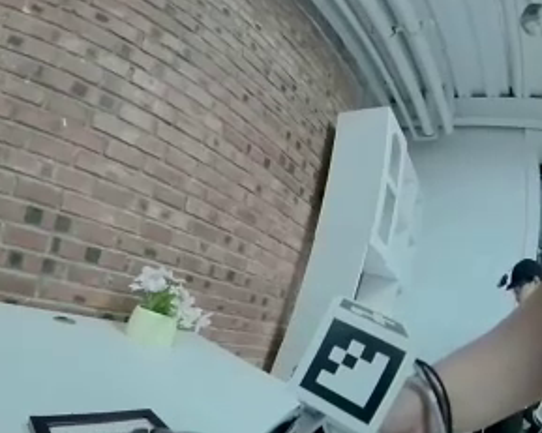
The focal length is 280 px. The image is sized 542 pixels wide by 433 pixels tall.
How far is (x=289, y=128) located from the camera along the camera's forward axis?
4.401 ft

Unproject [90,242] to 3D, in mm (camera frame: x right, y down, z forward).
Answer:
(-457, 52, 634)

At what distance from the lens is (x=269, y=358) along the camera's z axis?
132.8 centimetres

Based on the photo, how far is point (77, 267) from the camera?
0.601 metres

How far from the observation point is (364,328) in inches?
7.21

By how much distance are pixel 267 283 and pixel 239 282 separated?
18.4 cm

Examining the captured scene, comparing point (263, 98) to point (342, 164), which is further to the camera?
point (342, 164)

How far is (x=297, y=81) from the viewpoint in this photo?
1401 mm

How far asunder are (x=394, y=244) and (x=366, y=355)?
64.39 inches

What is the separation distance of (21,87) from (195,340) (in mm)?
861

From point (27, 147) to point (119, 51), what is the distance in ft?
1.282

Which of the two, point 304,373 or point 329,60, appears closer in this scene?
point 304,373

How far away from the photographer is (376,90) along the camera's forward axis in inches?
89.45

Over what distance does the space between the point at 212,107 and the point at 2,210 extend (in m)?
0.742

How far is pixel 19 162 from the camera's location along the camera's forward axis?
19.38 inches

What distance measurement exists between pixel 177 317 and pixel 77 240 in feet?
1.091

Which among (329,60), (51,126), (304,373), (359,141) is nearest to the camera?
(304,373)

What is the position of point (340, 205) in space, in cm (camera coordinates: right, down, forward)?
(31.4, -5.4, 139.7)

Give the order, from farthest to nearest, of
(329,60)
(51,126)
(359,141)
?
(329,60) → (359,141) → (51,126)

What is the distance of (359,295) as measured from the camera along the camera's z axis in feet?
6.112

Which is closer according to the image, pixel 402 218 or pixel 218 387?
pixel 218 387

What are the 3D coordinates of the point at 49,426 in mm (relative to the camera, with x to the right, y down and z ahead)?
(-195, 200, 160)

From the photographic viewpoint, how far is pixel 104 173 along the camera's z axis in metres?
0.670
